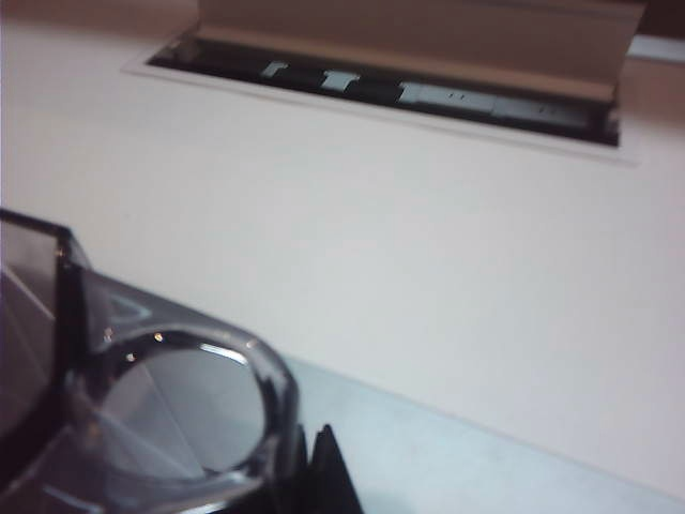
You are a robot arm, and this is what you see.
**Question:** From the camera's viewpoint, is the spot at pixel 219,280 closer in than the spot at pixel 253,440?
A: No
B: Yes
**Answer:** A

**Question:** For this image, is the camera closer to the spot at pixel 632,349 or not, when compared with the spot at pixel 612,492?
A: No
B: Yes
**Answer:** A

**Question:** What's the camera depth reading for the spot at pixel 459,79?
A: 597 mm
B: 391 mm
C: 913 mm
D: 1396 mm
**Answer:** B

**Question:** Tell me the distance from the viewpoint to the spot at pixel 522,322.
A: 500 mm
B: 232 mm
**Answer:** B

**Question:** Guess how far the spot at pixel 174,464 is from the lens.
A: 244 mm
B: 174 mm
C: 124 mm
**Answer:** B

